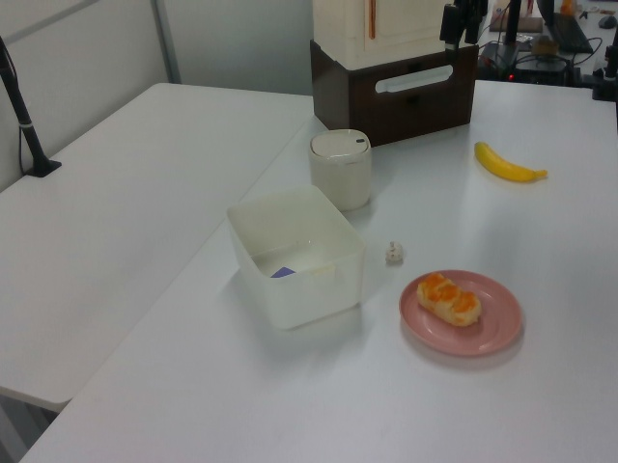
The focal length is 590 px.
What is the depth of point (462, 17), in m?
1.01
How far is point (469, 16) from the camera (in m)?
1.01
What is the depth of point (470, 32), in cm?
109.4
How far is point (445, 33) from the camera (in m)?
1.01
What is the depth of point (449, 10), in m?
0.98
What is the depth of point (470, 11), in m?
1.00
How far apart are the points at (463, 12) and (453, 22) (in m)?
0.04
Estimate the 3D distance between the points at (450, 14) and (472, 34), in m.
0.13
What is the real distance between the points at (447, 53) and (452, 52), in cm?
0.9
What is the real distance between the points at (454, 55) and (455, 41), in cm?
2.8
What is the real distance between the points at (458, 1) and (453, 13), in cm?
3.2
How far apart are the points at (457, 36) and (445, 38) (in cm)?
2.4
